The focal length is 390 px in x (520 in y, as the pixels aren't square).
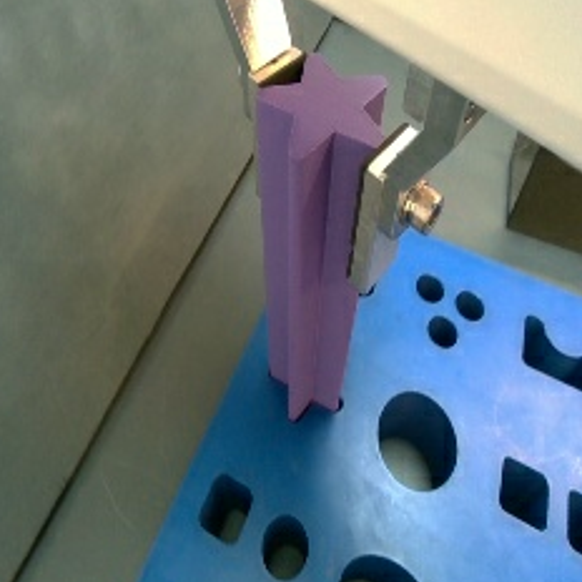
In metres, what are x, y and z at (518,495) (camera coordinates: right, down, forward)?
(0.134, 0.090, 0.226)

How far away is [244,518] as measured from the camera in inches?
9.22

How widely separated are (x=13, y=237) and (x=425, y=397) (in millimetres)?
267

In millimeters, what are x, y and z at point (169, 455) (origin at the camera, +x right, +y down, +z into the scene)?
(-83, 85, 268)

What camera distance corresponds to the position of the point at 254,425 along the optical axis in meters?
0.225

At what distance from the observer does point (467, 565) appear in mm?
188

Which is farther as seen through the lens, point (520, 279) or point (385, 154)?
point (520, 279)

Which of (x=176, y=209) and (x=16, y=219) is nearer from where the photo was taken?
(x=16, y=219)

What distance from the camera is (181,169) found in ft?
1.133

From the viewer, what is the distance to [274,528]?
0.206 meters

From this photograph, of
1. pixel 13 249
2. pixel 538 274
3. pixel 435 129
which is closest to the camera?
pixel 435 129

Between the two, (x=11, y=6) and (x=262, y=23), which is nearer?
(x=262, y=23)

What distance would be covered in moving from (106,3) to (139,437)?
253 millimetres

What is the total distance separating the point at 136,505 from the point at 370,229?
214mm

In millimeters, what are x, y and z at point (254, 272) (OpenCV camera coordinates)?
(-31, -12, 342)

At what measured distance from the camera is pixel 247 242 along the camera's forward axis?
0.359m

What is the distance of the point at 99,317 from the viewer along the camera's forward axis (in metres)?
0.280

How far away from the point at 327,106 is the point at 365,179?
2.7cm

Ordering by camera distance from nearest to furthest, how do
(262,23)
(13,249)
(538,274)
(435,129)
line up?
(435,129), (262,23), (13,249), (538,274)

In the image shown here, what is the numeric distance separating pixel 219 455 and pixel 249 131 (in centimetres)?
27.7

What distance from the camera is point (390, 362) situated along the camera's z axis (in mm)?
242

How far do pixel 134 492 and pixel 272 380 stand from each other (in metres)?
0.110

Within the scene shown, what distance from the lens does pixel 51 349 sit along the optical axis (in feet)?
0.839
